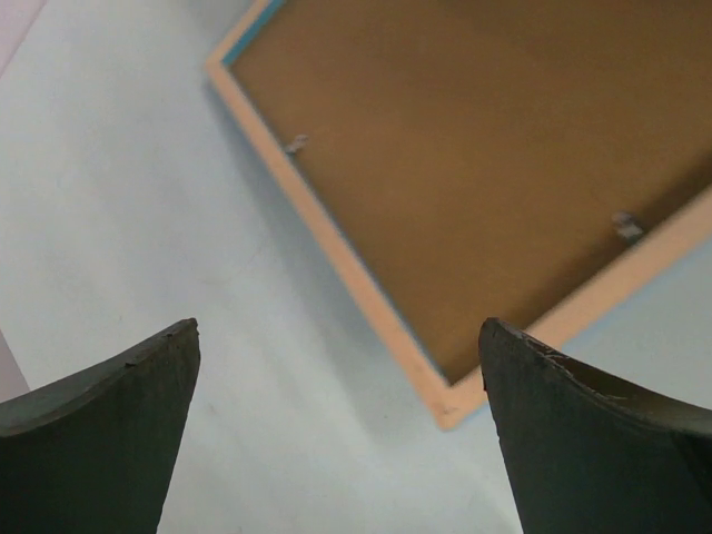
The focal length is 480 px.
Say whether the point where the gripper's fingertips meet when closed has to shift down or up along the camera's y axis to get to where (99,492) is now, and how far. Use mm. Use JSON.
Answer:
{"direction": "down", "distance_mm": 22}

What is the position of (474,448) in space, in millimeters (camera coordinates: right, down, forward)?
(74, 114, 300)

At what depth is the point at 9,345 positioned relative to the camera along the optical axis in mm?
489

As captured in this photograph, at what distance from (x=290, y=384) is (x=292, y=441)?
41 mm

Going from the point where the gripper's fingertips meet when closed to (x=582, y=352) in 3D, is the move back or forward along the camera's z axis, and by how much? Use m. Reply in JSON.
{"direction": "forward", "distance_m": 0.131}

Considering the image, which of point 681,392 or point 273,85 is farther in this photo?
point 273,85

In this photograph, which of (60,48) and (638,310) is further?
(60,48)

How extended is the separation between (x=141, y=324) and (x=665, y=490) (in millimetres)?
423

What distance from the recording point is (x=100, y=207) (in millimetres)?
449

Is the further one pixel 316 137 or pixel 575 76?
pixel 316 137

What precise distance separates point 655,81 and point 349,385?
26.3 cm

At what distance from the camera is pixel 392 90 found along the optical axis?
344mm

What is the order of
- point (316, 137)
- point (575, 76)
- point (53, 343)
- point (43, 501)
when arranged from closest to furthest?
point (43, 501), point (575, 76), point (316, 137), point (53, 343)

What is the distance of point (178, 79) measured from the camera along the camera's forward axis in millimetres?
419

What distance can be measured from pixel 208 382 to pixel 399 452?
0.166m

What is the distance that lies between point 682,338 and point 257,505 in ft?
1.000

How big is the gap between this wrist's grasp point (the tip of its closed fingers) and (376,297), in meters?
0.181

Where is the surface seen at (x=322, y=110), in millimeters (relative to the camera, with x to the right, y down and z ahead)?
(-26, -120, 367)

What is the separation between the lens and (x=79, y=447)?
0.259 feet

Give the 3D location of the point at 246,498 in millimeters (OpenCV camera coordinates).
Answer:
(-84, 178, 363)

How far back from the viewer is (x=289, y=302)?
1.181 feet

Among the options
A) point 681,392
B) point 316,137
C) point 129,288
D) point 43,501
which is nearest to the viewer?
point 43,501

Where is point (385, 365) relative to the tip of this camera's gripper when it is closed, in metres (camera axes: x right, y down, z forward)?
(0.026, 0.048, 0.179)

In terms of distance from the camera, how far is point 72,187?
0.466 metres

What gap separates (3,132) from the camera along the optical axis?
0.518m

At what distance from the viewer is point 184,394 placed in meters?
0.131

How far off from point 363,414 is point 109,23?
440mm
